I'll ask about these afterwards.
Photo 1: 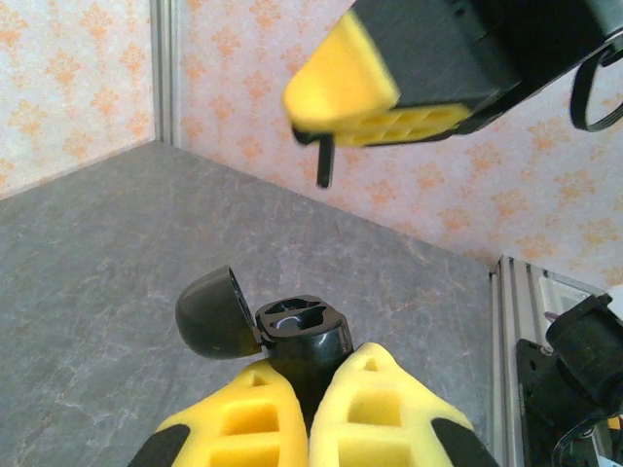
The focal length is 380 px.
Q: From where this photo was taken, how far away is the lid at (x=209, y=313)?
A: 3.3 inches
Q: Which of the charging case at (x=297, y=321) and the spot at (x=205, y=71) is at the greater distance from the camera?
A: the spot at (x=205, y=71)
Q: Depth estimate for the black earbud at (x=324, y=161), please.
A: 5.8 inches
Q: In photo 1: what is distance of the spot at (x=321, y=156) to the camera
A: 5.8 inches
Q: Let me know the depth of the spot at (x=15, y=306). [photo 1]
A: 16.2 inches
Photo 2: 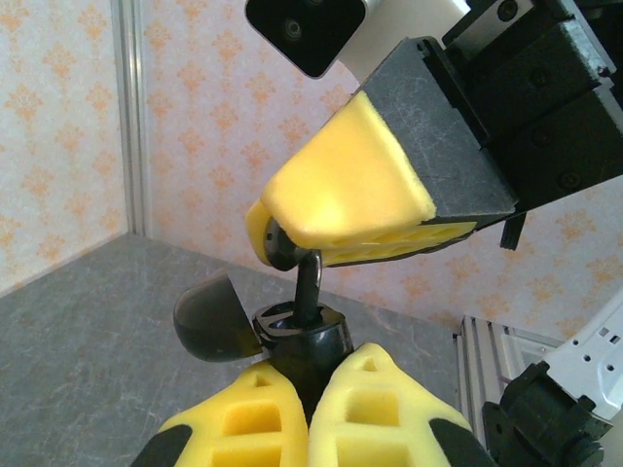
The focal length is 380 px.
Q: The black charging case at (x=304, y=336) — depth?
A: 3.4 inches
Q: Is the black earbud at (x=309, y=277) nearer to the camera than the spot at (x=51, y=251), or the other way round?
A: the black earbud at (x=309, y=277)
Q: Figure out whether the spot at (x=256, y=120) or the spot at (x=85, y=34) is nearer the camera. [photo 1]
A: the spot at (x=85, y=34)
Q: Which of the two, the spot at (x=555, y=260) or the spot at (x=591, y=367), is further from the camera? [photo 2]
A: the spot at (x=555, y=260)
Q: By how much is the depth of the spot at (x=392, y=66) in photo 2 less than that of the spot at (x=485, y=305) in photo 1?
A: 18.4 inches
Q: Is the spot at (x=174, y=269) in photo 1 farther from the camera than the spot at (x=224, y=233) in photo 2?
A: no
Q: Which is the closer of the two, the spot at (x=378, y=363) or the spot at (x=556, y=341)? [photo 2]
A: the spot at (x=378, y=363)
